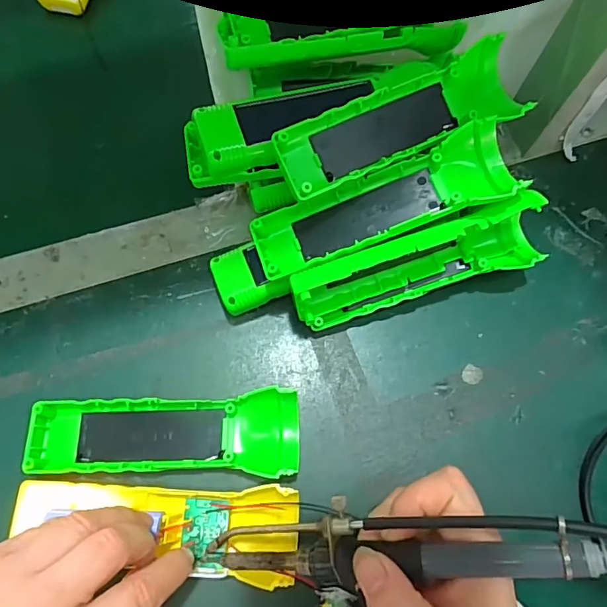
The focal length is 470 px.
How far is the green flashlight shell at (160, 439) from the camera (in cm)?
29.4
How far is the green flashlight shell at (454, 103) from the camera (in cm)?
28.8
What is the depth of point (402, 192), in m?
0.274
